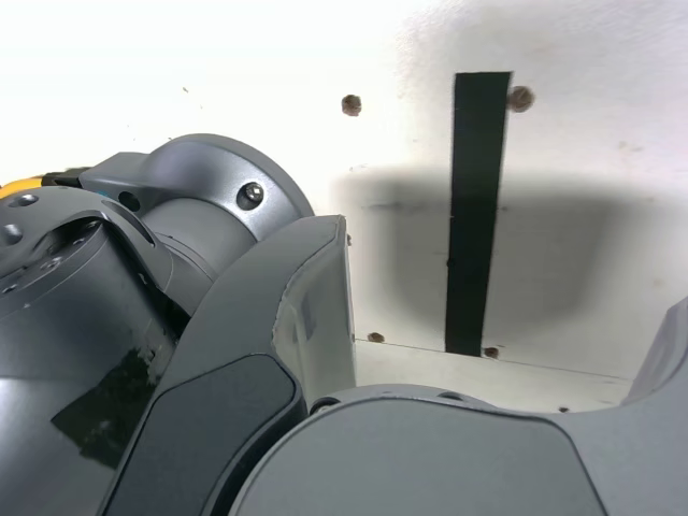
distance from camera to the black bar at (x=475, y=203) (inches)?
7.2 inches
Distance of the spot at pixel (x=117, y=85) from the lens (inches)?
7.8 inches
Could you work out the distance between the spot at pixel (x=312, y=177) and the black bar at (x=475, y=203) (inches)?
2.9 inches
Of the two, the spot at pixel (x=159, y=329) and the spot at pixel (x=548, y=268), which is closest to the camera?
The spot at pixel (x=159, y=329)
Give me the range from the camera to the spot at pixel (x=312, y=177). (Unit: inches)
7.8 inches
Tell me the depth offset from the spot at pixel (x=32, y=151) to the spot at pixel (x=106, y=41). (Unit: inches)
-2.1 inches
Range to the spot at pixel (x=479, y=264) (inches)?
7.9 inches
